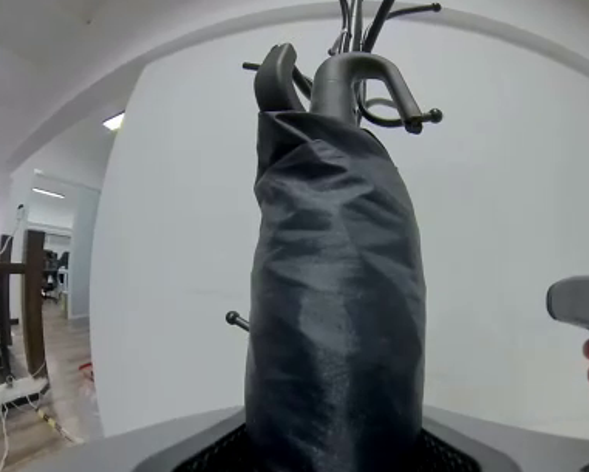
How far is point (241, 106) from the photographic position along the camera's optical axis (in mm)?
821

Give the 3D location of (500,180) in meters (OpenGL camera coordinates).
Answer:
(0.566, 0.187, -0.521)

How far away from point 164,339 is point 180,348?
0.08 m

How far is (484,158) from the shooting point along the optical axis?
21.51 inches

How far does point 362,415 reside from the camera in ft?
0.17

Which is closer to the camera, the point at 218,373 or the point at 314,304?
the point at 314,304

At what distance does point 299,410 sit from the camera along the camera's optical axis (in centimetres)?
5.6

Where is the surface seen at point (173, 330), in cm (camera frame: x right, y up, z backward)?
(-42.0, -30.4, -71.8)

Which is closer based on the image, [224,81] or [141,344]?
[141,344]

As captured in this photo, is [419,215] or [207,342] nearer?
[419,215]

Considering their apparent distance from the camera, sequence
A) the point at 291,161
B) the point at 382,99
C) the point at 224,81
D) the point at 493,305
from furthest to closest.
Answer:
the point at 224,81 > the point at 493,305 > the point at 382,99 > the point at 291,161

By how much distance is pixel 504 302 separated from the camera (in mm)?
452

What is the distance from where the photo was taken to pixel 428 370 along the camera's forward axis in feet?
1.55

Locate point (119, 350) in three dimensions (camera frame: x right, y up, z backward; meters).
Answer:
(-0.749, -0.435, -0.796)

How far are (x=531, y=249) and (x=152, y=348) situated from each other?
1.27m

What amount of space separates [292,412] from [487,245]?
26.57 inches

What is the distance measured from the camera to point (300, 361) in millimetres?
60

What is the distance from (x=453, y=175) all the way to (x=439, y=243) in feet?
0.66

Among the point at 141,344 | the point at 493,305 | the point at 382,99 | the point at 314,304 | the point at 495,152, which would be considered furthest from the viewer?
the point at 141,344

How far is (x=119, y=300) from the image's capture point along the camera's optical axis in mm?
834

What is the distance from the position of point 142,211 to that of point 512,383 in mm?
1374

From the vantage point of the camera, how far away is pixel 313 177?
0.09m

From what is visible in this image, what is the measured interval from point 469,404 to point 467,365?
0.384 ft
